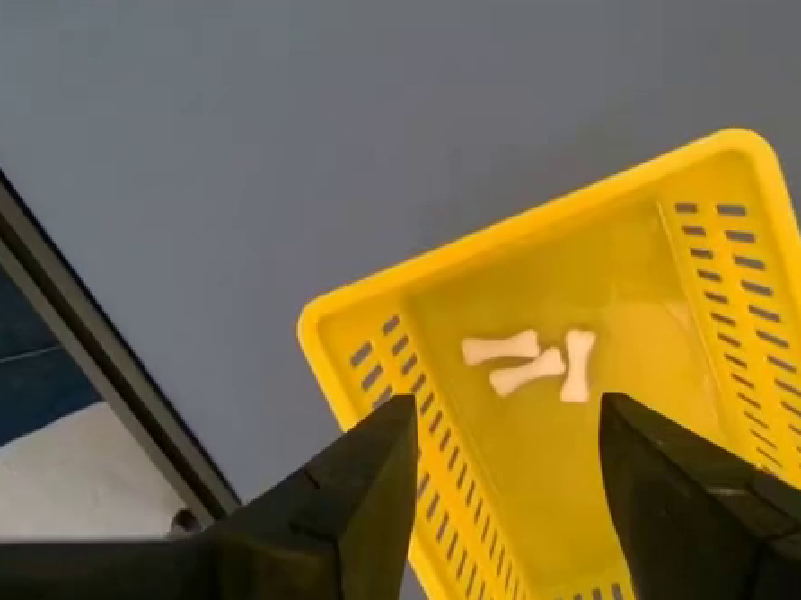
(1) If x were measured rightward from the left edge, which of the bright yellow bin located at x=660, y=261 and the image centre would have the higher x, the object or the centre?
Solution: The object.
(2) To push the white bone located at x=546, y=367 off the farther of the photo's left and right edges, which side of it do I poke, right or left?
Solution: Right.
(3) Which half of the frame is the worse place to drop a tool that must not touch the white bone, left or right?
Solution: Right.
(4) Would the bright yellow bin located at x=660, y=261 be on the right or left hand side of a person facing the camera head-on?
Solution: Left.
